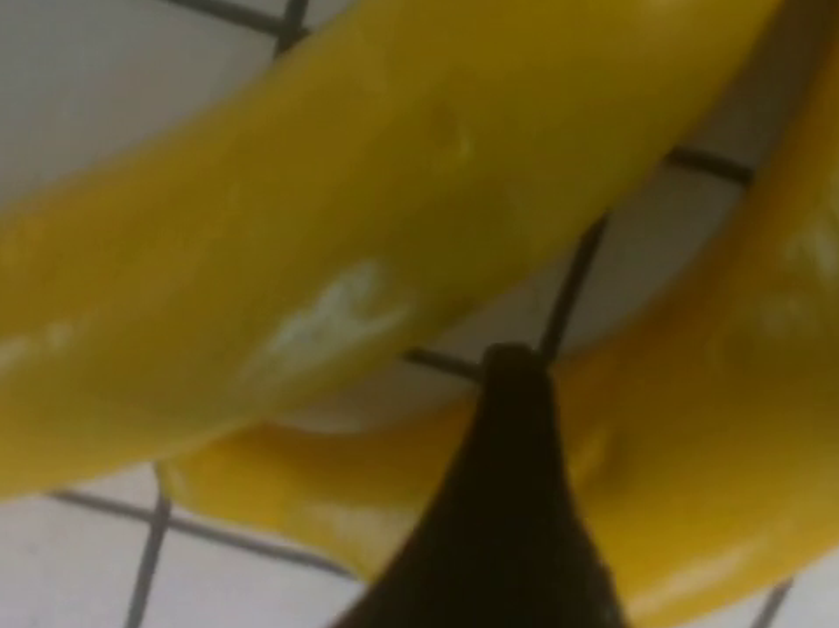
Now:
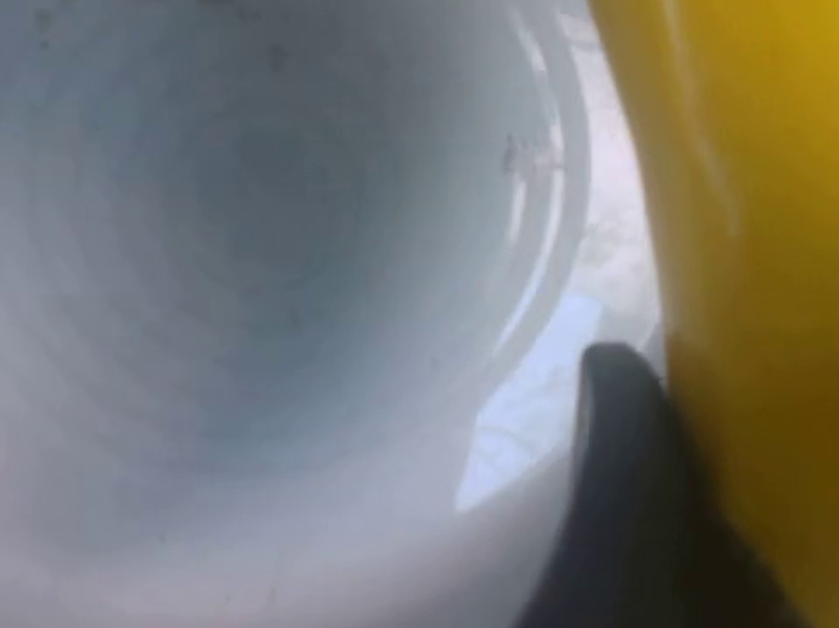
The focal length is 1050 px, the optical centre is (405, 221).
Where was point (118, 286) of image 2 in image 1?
out of view
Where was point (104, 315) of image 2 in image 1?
out of view
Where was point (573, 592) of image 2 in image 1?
on the gripper
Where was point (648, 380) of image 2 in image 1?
on the gripper
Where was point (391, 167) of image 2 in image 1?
out of view
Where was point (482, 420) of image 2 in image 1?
out of view
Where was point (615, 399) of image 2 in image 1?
on the gripper
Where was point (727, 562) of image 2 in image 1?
on the gripper
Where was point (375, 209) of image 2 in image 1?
out of view
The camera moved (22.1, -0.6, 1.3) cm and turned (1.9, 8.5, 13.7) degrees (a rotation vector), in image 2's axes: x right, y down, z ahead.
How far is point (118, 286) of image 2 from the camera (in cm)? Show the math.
In image 1: out of view, so can't triangulate
Depth by eye ≈ 17.7 cm
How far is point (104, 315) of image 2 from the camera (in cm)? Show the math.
In image 1: out of view, so can't triangulate
Depth by eye ≈ 17.8 cm
